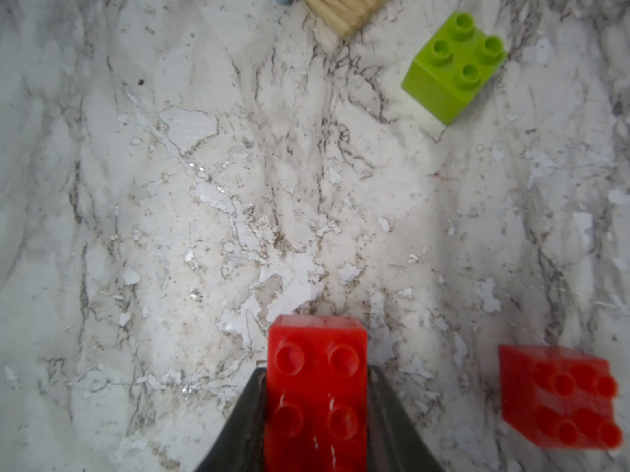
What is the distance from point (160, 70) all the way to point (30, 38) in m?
0.074

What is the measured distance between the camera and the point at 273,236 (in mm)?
130

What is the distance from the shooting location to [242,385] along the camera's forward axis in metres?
0.123

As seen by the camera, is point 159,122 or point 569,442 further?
point 159,122

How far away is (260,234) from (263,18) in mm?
111

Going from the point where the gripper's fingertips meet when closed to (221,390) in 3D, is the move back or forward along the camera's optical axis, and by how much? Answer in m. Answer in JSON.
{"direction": "forward", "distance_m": 0.026}

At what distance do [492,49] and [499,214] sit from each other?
0.234 ft

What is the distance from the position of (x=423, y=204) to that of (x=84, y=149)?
6.89 inches

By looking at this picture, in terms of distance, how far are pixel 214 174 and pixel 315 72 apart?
74 mm

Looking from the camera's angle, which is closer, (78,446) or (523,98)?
(78,446)

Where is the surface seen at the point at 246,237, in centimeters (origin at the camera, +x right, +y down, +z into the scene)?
(-3.4, 0.1, 13.0)

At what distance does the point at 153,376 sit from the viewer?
12.2cm

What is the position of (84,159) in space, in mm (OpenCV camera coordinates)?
(-118, -37, 133)

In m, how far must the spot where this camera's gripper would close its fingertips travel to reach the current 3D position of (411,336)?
0.056

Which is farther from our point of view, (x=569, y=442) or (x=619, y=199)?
(x=619, y=199)

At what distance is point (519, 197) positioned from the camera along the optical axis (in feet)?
0.443

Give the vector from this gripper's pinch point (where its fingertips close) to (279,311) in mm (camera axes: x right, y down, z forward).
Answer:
(-16, -16, 31)

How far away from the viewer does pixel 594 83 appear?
14.3 cm

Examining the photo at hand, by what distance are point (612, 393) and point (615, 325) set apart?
0.043 m

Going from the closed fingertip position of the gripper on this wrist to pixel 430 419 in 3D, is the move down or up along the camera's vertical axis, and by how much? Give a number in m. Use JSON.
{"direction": "down", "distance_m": 0.028}

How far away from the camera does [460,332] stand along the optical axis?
0.127 m

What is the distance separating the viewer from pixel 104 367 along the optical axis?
12.2cm

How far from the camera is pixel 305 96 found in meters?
0.139

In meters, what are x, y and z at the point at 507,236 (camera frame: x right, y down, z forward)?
(0.095, 0.000, 0.133)

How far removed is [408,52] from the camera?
5.63 inches
